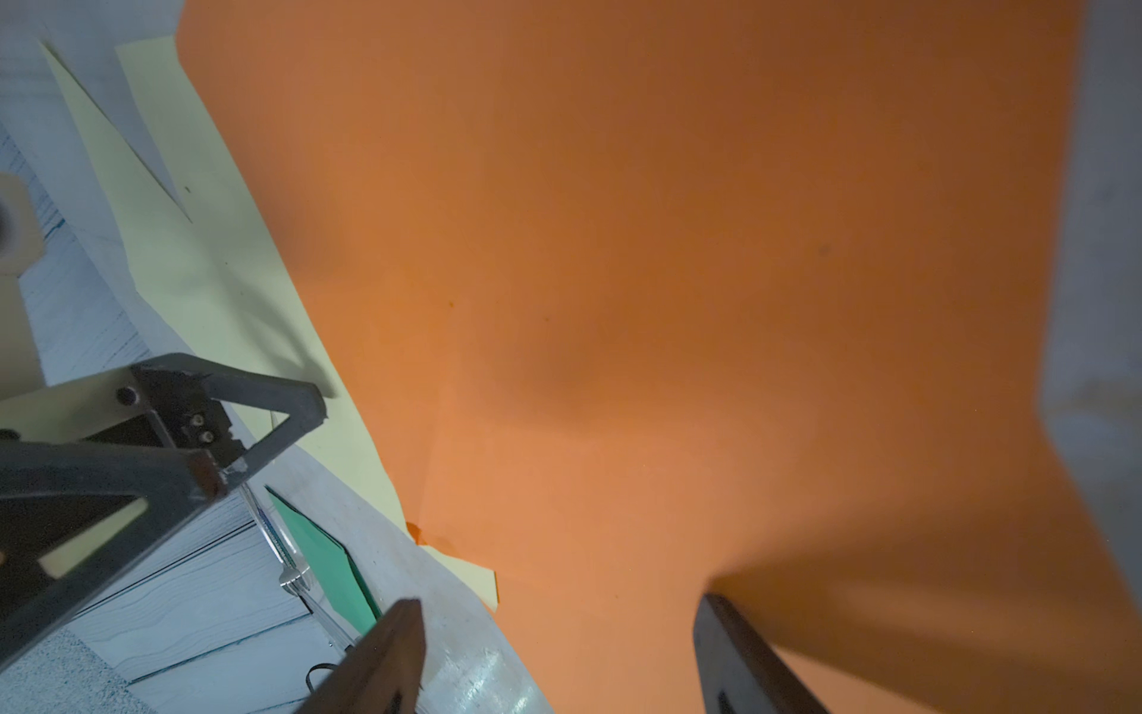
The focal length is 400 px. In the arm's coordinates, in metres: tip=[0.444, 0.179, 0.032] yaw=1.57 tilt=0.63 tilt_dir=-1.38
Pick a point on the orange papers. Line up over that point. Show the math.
Orange papers: pixel (679, 248)
Where the gripper would land: (603, 549)
Gap right in the picture: about 0.009 m
Gap up in the picture: about 0.076 m
Picture right, in the arm's axes = (cos(yaw), sin(yaw)) = (cos(1.57), sin(1.57)) = (0.001, 1.000)
Picture up, in the arm's axes = (-sin(yaw), cos(yaw)) = (-1.000, 0.001)
Move = gap right * picture right + gap up * picture up = 0.009 * (0.001, 1.000) + 0.076 * (-1.000, 0.001) = (-0.076, 0.009) m
Goal = tip + move = (0.444, 0.179) + (-0.076, 0.009) = (0.368, 0.188) m
Length of the move = sqrt((-0.076)^2 + 0.009^2) = 0.077 m
Already lined up (within 0.02 m)? 0.077 >= 0.02, so no
